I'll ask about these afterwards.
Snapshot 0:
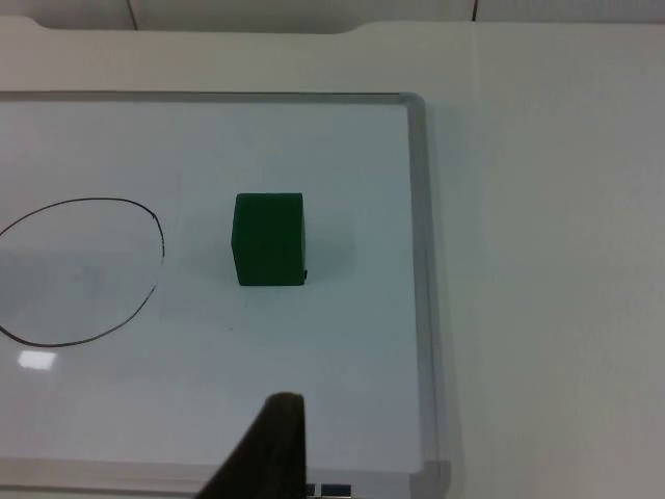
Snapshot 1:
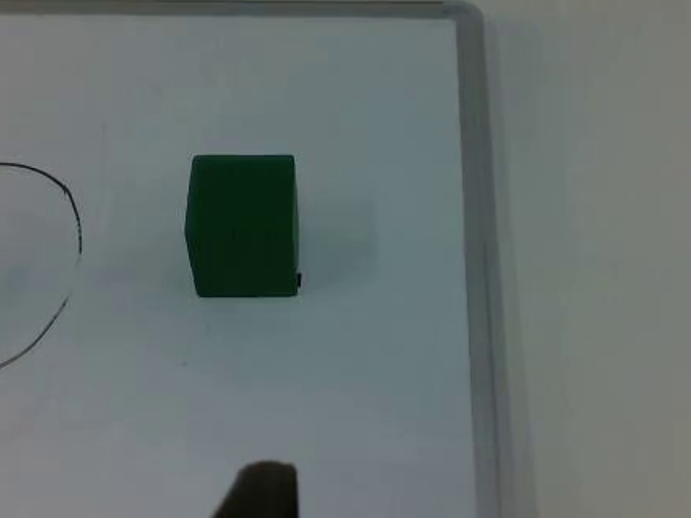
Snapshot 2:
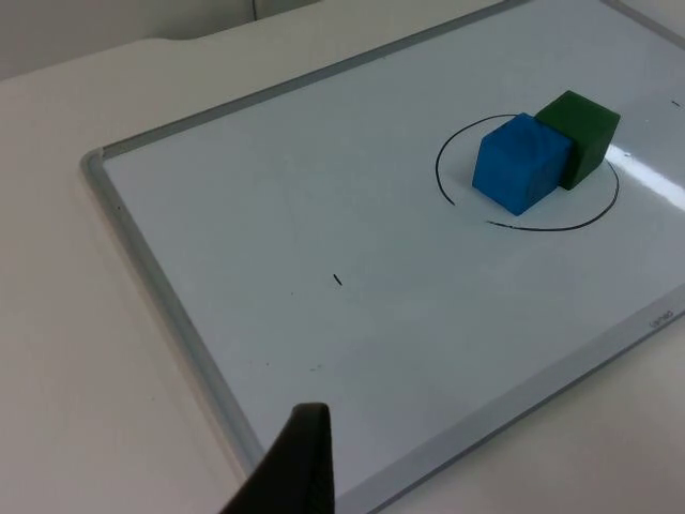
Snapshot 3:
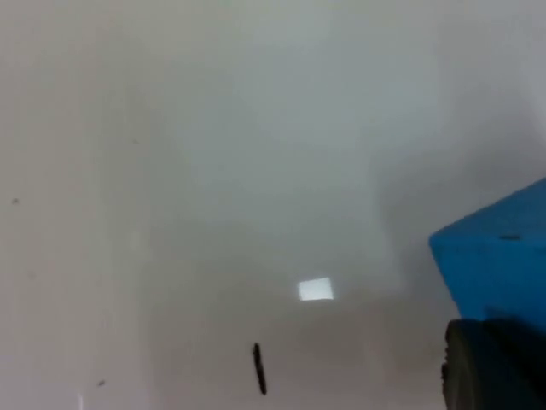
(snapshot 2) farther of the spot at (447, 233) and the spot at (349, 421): the spot at (447, 233)
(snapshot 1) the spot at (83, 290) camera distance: 47.5 cm
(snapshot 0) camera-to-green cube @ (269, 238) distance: 43.0 cm
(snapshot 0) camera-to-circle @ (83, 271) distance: 48.5 cm
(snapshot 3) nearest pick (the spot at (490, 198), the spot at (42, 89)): the spot at (42, 89)
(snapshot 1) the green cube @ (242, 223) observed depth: 43.0 cm
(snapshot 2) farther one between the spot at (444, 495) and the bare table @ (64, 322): the bare table @ (64, 322)
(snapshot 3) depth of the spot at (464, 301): 12.8 cm
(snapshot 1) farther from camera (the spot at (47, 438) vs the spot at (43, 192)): the spot at (43, 192)
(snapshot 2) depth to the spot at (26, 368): 43.9 cm
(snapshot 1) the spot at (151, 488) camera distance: 40.8 cm
